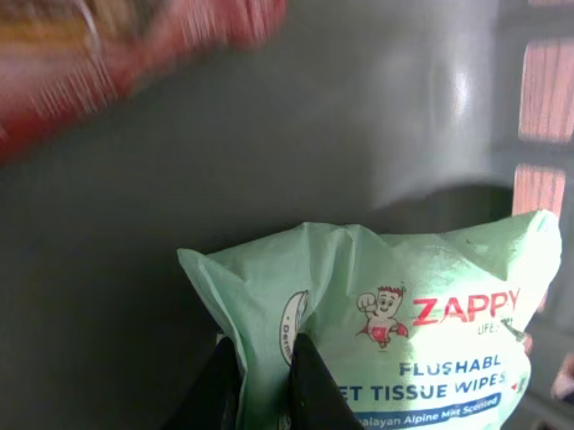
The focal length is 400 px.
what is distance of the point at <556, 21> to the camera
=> The range from the camera to the point at <556, 21> is 4.3 inches.
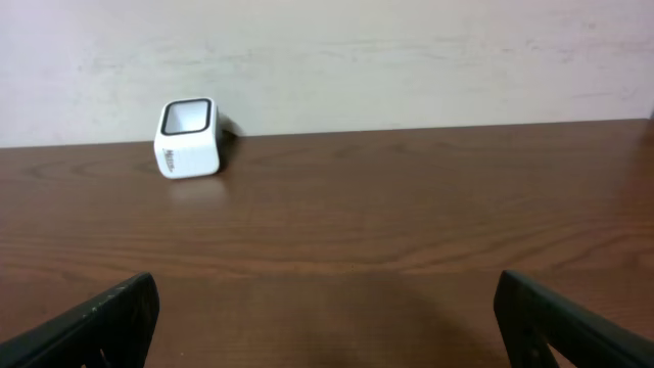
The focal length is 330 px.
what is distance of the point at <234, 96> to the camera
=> The range from the camera to the point at <234, 96> is 22.6 inches.
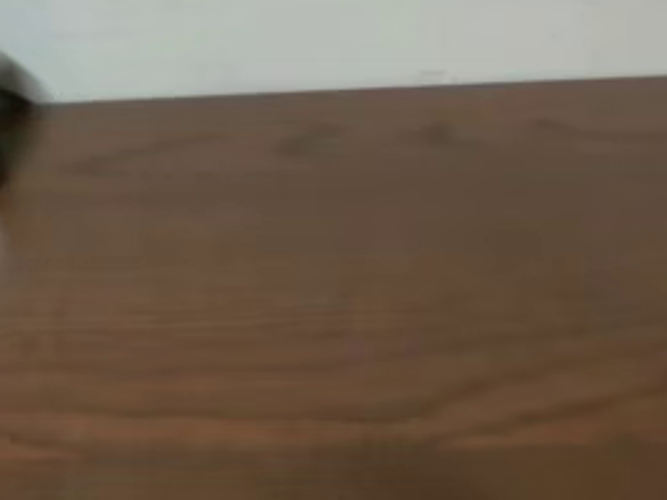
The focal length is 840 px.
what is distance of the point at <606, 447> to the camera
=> The range from the camera to the point at <606, 447> is 12.5 inches.
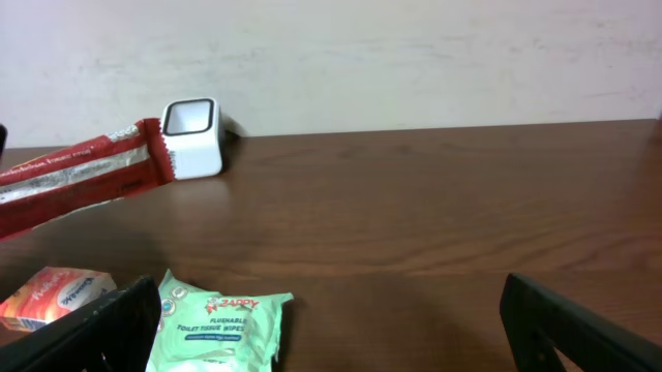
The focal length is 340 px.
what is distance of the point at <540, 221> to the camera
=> The range from the camera to the point at <540, 221> is 14.2 inches.
